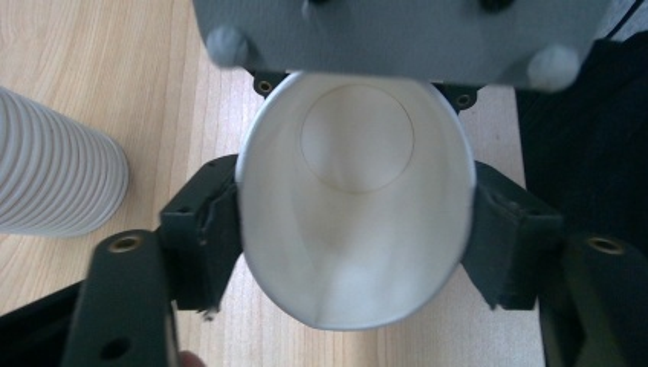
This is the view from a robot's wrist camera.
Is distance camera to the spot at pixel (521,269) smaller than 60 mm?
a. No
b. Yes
a. No
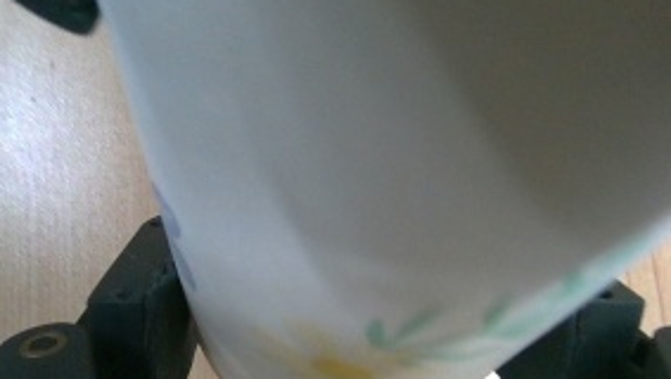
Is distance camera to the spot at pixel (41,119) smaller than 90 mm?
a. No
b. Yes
a. No
